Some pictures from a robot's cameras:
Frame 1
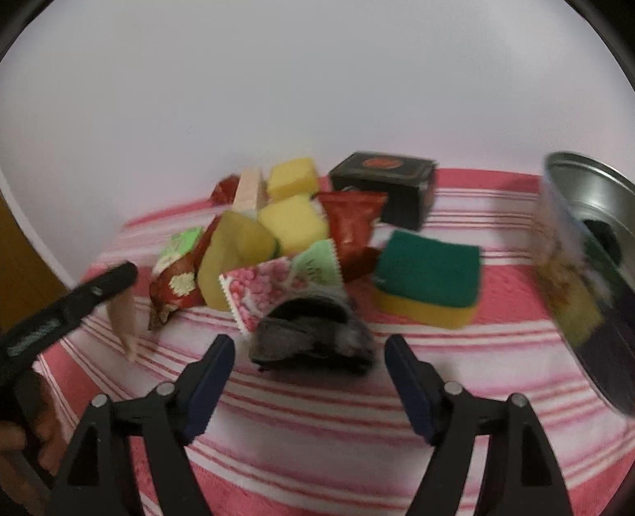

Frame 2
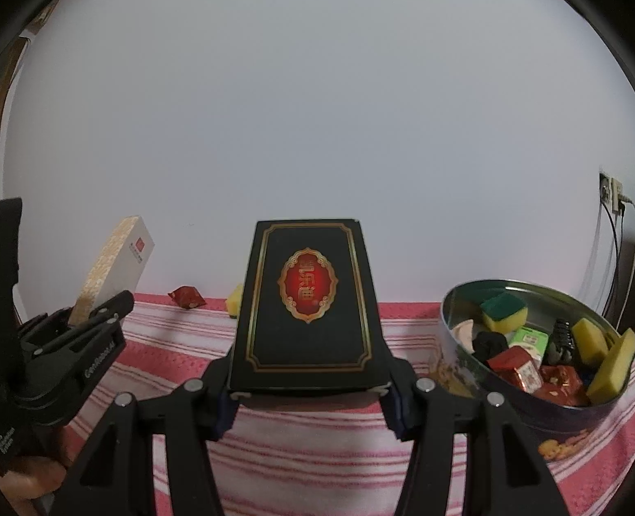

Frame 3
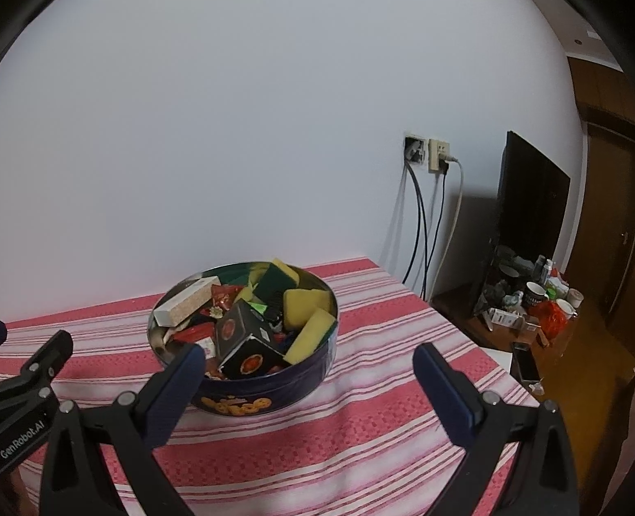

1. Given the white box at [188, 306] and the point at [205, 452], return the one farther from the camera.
The white box at [188, 306].
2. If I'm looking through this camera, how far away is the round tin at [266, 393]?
23.3 cm.
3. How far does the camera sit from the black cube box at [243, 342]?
23.4 cm.
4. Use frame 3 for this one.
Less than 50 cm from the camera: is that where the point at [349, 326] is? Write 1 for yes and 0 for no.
1
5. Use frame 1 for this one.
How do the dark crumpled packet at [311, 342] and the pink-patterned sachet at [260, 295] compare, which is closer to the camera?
The dark crumpled packet.
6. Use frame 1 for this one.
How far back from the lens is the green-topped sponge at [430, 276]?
14.1 cm.
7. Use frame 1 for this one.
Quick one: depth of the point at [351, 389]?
12.9 cm.
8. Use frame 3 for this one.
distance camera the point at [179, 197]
41.3 cm.
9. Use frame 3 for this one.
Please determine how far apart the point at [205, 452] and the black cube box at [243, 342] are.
13.9 cm.
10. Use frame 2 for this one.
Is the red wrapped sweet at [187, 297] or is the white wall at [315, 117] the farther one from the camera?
The red wrapped sweet.
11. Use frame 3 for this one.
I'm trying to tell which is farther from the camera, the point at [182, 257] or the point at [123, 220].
The point at [182, 257].
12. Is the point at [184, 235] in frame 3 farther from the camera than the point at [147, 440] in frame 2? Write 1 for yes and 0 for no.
1
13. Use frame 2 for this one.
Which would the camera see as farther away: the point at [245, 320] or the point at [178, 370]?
The point at [178, 370].
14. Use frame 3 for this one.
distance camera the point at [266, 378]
22.6 cm.
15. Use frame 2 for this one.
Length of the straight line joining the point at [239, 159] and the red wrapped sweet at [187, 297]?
23.0 cm.
